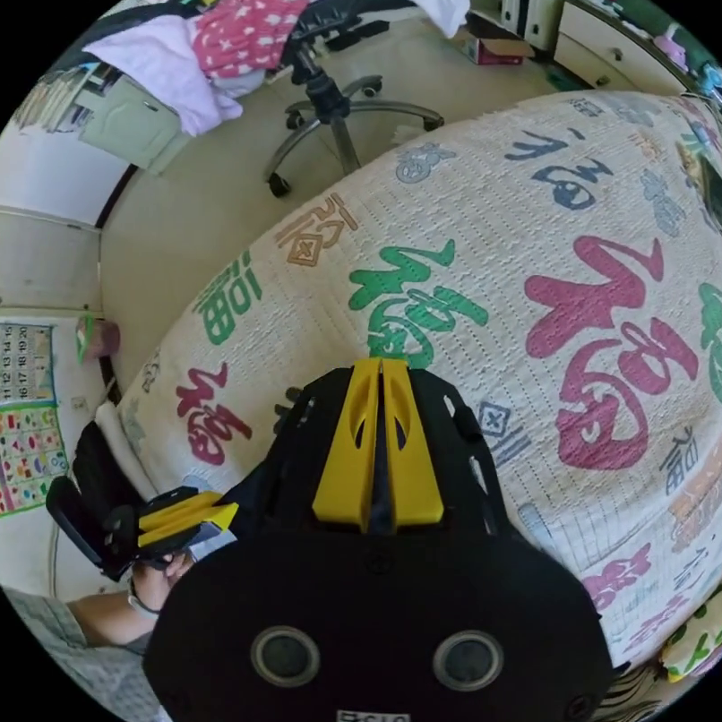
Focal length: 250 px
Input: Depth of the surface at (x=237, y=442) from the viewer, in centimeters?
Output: The surface at (x=237, y=442) sits about 24.0 centimeters away.
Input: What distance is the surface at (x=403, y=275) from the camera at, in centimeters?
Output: It's 19.2 centimeters away.
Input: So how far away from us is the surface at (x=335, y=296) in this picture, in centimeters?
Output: The depth is 20.8 centimeters.
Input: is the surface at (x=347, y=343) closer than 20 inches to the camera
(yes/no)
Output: yes
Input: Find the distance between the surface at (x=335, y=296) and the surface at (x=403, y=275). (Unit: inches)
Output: Roughly 2.3 inches.
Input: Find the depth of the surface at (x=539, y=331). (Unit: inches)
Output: About 6.5 inches.
